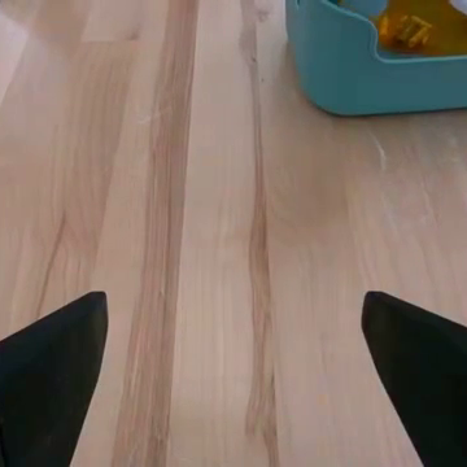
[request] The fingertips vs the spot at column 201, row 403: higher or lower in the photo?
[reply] higher
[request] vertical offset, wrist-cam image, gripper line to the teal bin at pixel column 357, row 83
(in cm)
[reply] up by 5 centimetres
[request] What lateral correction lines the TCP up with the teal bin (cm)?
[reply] right by 8 centimetres
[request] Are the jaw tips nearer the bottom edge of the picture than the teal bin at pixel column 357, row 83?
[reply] yes
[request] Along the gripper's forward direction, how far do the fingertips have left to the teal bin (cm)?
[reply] 16 centimetres
